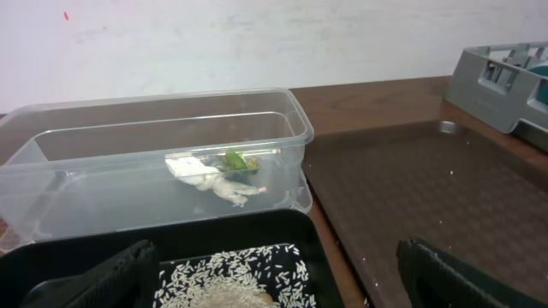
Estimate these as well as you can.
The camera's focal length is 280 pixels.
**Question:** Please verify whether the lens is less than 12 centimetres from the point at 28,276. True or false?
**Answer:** false

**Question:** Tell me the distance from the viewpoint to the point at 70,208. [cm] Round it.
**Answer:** about 26 centimetres

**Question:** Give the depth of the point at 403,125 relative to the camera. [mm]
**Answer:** about 456 millimetres

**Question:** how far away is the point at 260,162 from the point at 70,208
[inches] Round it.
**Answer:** about 7 inches

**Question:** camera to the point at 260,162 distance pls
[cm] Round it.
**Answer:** about 27 centimetres

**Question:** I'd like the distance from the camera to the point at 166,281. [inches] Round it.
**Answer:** about 10 inches

